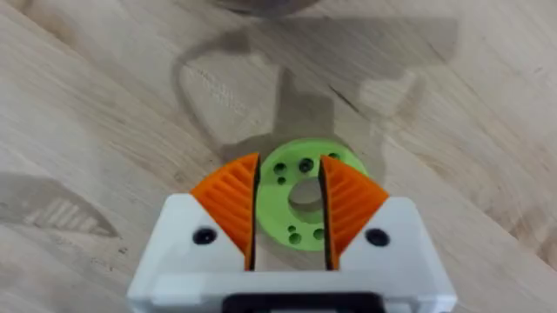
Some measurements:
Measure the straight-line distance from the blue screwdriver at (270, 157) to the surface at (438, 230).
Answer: No blue screwdriver visible
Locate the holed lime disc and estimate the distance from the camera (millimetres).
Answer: (300, 207), 257 millimeters
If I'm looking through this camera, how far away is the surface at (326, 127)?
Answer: Roughly 247 millimeters
